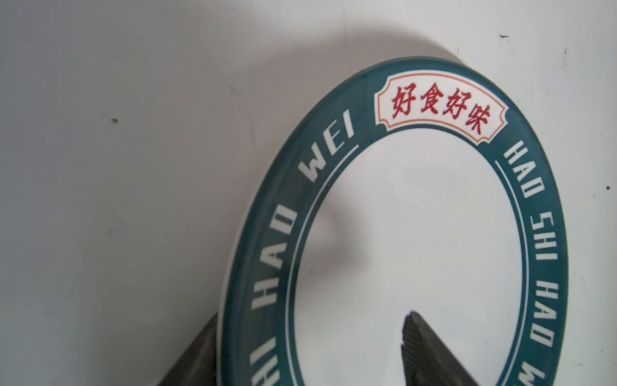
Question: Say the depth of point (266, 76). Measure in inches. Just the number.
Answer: 4.0

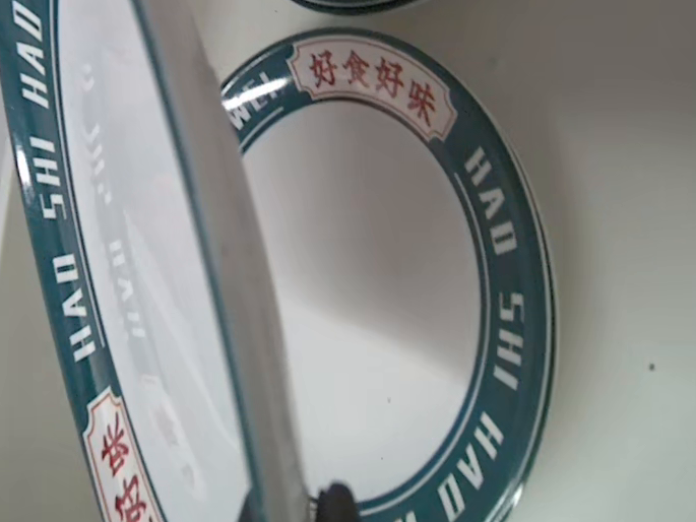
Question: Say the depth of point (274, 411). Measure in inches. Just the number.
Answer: 3.0

